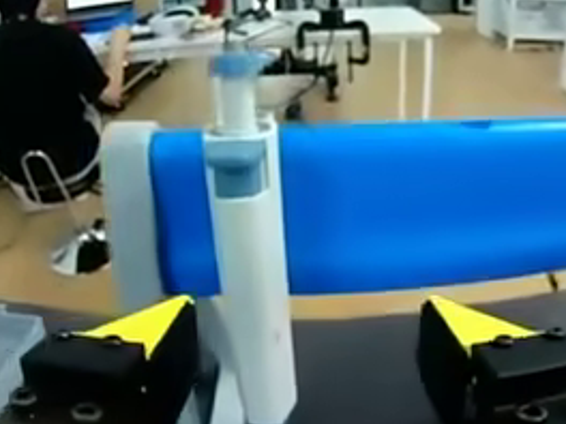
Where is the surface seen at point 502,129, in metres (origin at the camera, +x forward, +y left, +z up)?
(0.164, -0.087, 0.031)

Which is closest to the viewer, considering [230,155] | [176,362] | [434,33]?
[176,362]

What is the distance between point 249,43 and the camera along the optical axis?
59.22 inches

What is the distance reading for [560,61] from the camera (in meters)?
3.359

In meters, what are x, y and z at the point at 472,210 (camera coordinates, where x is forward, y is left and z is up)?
(0.172, -0.076, -0.001)

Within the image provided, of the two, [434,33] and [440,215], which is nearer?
[440,215]

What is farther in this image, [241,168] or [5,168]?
[5,168]

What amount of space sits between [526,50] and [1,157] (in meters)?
4.197

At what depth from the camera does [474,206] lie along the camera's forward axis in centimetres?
17.2

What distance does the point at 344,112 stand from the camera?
275.3 cm

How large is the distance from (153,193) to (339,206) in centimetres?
7.3

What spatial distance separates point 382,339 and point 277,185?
0.302m

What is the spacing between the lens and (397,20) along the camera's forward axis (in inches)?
64.50

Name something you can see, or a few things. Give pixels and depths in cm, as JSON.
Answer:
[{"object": "rack", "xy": [498, 200], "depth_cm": 17.0}]

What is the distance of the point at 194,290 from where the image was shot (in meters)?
0.193

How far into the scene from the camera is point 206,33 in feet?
5.268

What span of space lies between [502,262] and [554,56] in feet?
14.010

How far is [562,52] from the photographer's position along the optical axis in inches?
139.83
